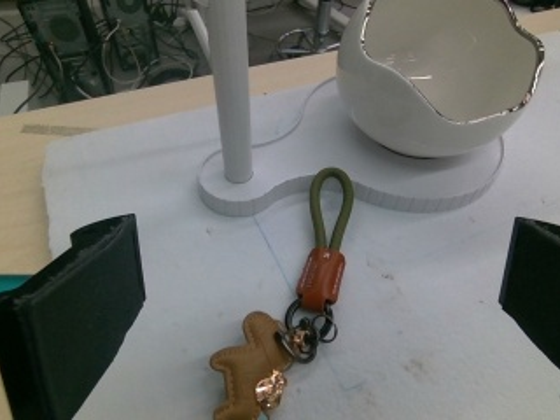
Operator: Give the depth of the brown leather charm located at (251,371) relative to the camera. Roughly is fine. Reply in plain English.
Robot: I'd say 18 centimetres.
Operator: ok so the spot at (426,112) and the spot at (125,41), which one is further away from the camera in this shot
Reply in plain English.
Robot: The farther one is the spot at (125,41).
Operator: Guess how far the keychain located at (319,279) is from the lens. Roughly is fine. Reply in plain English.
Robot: 22 centimetres from the camera.
